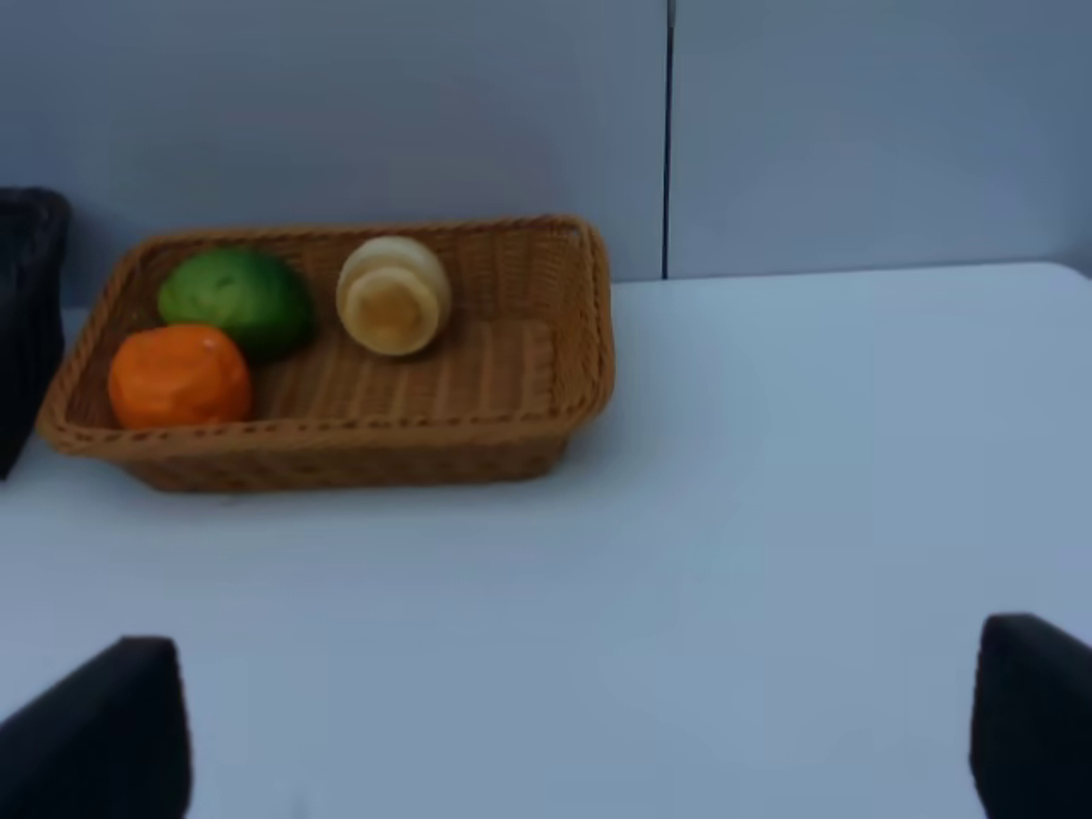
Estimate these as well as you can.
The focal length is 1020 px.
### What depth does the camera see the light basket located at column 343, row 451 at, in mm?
517 millimetres from the camera.

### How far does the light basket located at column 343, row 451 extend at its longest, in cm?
close to 30.2 centimetres

